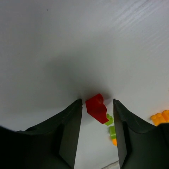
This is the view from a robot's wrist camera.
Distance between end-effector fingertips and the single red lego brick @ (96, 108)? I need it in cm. 0.9 cm.
